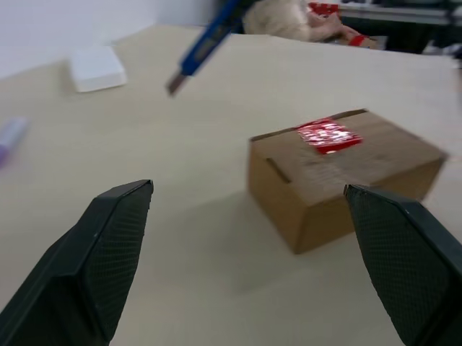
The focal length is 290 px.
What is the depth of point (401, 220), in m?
0.071
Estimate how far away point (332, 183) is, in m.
0.222
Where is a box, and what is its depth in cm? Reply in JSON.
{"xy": [297, 183], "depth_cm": 22.1}
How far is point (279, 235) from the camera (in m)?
0.252
